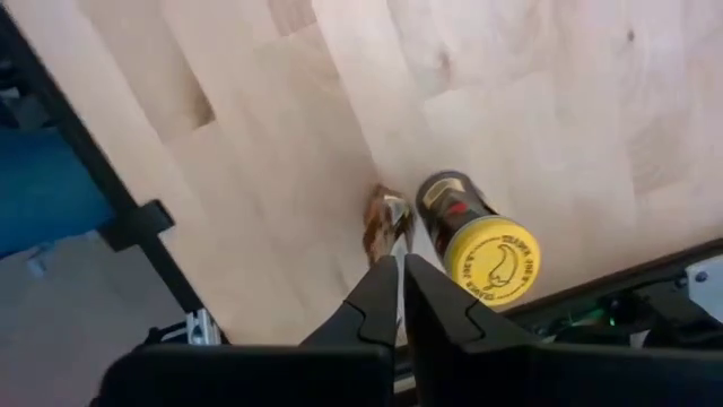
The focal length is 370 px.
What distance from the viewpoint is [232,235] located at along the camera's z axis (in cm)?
29.4

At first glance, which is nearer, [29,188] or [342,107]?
[342,107]

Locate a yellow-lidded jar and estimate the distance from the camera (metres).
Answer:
(480, 244), 0.184 metres

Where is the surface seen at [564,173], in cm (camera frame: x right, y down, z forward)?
(15.5, -2.4, 28.4)

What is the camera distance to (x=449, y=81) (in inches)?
10.19

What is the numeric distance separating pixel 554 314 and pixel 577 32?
8.76 inches

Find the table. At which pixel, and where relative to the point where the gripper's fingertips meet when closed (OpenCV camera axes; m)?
(510, 92), offset (0.094, -0.100, 0.153)

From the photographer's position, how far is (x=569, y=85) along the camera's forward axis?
262mm

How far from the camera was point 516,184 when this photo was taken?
286 millimetres

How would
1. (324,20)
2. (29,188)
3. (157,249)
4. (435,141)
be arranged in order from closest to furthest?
1. (324,20)
2. (435,141)
3. (157,249)
4. (29,188)

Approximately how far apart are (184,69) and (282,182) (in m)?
0.103

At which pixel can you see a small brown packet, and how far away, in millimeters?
(384,221), 237 millimeters

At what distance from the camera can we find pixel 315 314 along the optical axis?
0.321 meters

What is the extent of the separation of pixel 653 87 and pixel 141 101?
369 mm

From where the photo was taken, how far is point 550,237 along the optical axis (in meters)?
0.303

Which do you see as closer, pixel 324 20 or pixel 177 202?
pixel 324 20

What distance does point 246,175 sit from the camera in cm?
27.8

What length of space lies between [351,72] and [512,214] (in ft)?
0.547

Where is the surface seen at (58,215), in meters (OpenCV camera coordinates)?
(-0.428, 0.015, 0.504)

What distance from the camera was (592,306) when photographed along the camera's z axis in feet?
1.017
